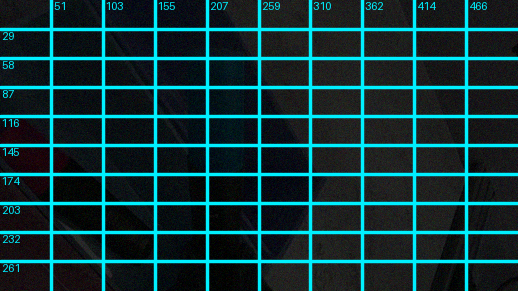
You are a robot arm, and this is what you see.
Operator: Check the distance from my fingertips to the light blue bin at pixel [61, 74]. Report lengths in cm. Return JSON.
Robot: {"value_cm": 14.0}
